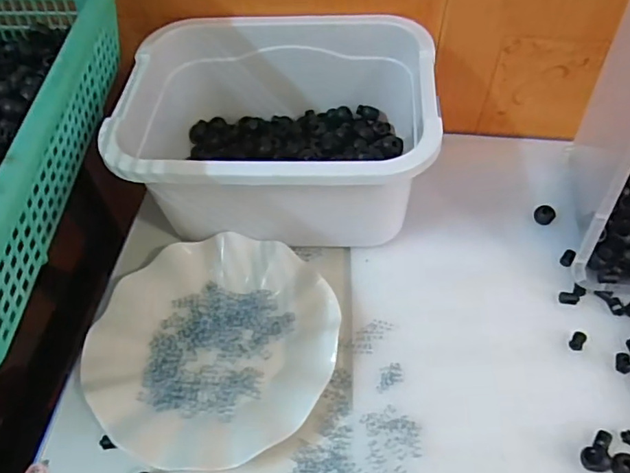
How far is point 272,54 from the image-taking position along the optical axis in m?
0.486

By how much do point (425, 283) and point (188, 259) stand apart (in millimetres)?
201

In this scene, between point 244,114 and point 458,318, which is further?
point 244,114

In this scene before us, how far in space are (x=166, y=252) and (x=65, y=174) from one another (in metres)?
0.111

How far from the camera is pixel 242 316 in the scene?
41.6cm

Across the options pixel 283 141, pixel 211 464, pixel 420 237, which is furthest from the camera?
pixel 283 141

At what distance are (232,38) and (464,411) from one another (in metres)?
0.369

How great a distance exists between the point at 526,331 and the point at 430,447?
0.122 meters

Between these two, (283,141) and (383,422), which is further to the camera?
(283,141)

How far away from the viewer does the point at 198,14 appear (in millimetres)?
486

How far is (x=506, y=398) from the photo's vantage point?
372mm

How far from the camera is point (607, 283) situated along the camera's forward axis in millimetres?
420

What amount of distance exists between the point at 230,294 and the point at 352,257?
0.361 ft

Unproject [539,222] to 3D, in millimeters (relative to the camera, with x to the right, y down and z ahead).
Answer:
(202, -13, 465)

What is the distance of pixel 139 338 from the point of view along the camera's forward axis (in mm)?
409

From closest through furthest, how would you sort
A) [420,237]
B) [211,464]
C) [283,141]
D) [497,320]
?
[211,464] < [497,320] < [420,237] < [283,141]

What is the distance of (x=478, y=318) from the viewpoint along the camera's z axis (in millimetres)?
413

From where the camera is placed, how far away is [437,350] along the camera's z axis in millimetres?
396

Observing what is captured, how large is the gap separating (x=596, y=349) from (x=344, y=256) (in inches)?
8.36

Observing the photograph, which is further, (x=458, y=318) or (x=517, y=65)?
(x=517, y=65)

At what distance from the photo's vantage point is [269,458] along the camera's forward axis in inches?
14.24

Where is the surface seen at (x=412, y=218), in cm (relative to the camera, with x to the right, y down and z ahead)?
(8.8, -1.6, 47.0)

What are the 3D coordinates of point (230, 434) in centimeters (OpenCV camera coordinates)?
(-5.8, 13.7, 36.0)
